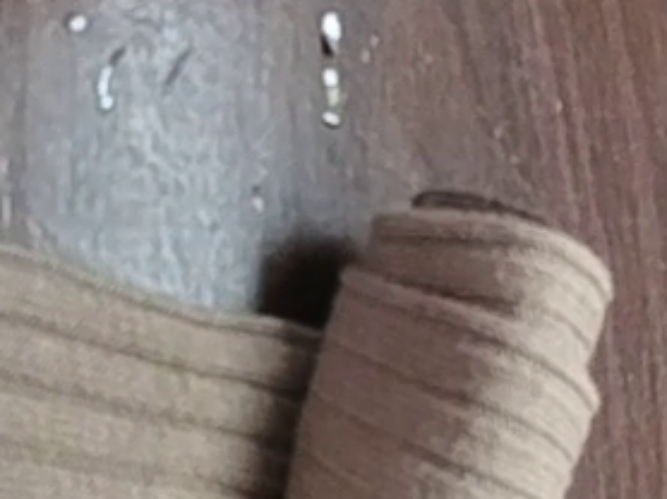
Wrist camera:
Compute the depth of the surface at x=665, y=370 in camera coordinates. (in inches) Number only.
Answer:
6.0
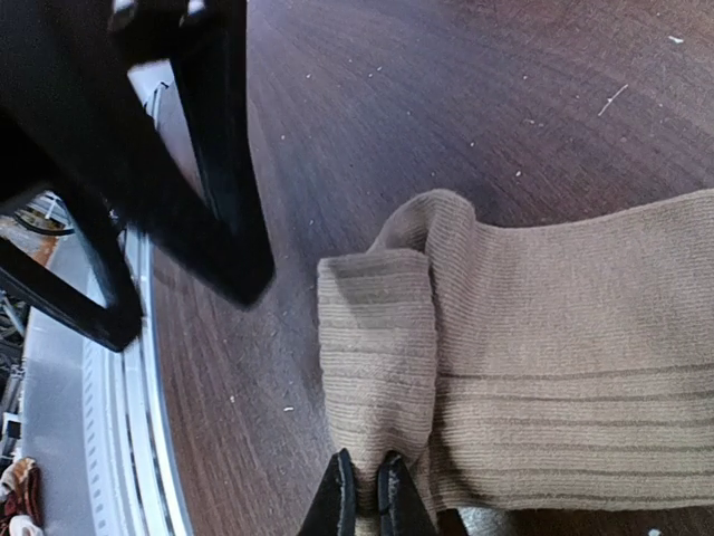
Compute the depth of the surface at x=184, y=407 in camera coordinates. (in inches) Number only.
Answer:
6.2
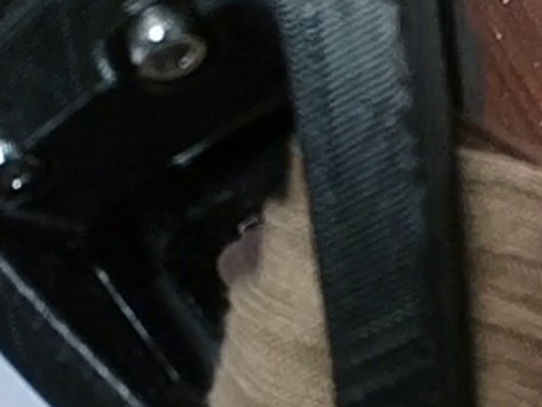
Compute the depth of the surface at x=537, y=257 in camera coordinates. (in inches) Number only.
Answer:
2.1
